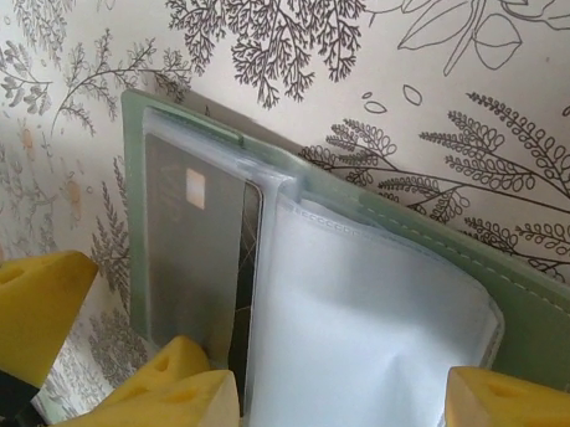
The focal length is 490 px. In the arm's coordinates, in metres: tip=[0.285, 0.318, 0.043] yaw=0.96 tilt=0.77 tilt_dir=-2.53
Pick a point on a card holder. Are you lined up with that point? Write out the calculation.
Card holder: at (364, 317)
Going straight down, the gripper lands at: (402, 351)
Gap right in the picture ≈ -0.010 m
Gap up in the picture ≈ 0.005 m
Picture right, in the arm's axes = (cos(yaw), sin(yaw)) = (cos(0.96), sin(0.96)) = (0.574, 0.819)
Picture up, in the arm's axes = (-sin(yaw), cos(yaw)) = (-0.819, 0.574)
Move = gap right · picture right + gap up · picture up = -0.010 · (0.574, 0.819) + 0.005 · (-0.819, 0.574) = (-0.010, -0.005) m
Target = tip + move = (0.285, 0.318) + (-0.010, -0.005) = (0.275, 0.313) m
Distance to move = √((-0.010)² + (-0.005)²) = 0.011 m
Lined up (within 0.02 m)? 0.011 < 0.02, so yes
